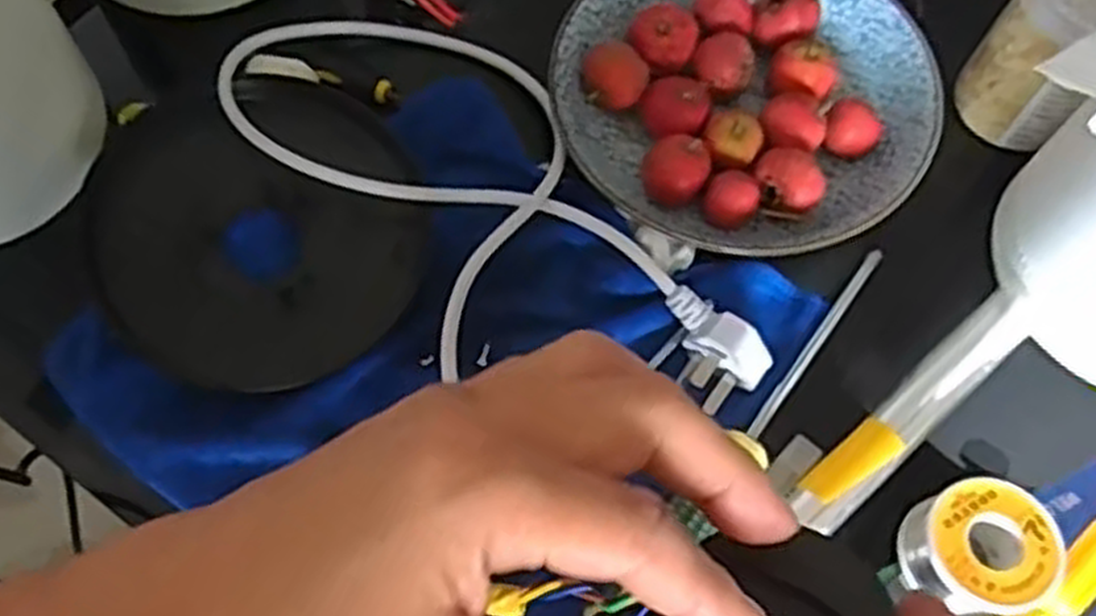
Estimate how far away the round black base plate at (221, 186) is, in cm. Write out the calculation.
Opposite edges: (85, 238), (432, 238)
Real size ≈ 16.5 cm
Size in pixels = 432 − 85 = 347 px
Focal length ≈ 970 px
Depth = focal length × real size / size in pixels = 970 × 16.5 / 347 = 46.1 cm
